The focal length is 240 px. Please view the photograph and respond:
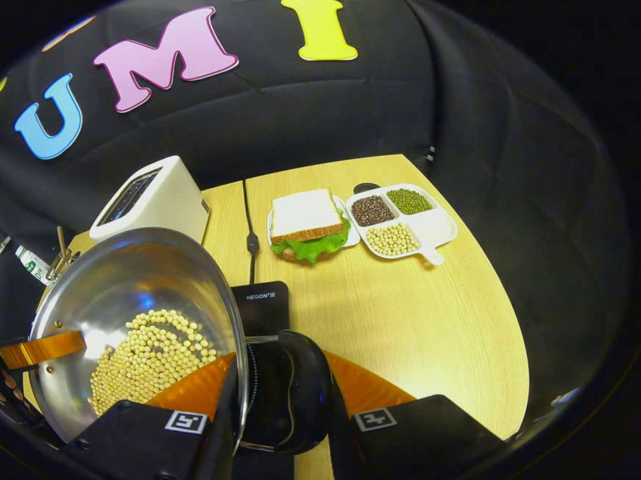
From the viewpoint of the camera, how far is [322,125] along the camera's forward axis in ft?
2.089

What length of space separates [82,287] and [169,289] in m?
0.119

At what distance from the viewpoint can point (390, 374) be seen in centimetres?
21.5

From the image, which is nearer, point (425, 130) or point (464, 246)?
point (464, 246)

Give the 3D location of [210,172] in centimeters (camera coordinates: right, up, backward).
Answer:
(-32.9, 24.4, -64.6)

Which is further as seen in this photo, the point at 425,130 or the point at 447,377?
the point at 425,130

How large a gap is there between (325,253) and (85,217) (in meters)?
0.910

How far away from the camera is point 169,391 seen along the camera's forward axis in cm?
6.8

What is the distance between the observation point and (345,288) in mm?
305

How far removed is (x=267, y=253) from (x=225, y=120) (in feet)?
1.573

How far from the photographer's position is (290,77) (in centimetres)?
50.1

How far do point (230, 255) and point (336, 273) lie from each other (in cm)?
18.5

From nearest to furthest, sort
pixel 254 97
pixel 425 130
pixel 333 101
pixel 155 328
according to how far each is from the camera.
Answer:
pixel 155 328 → pixel 254 97 → pixel 333 101 → pixel 425 130

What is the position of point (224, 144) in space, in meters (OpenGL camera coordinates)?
(-0.266, 0.323, -0.597)

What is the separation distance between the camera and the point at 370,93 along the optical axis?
583 mm

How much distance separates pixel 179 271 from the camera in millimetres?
180

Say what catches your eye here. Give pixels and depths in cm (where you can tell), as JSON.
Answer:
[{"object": "sandwich plate", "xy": [310, 228], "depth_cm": 32.6}, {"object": "cooktop", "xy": [263, 304], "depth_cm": 25.4}, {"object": "pot", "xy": [137, 283], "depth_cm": 19.1}, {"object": "cable", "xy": [251, 237]}, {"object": "divided bean dish", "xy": [402, 221], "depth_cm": 35.7}]

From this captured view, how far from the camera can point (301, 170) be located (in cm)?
55.5
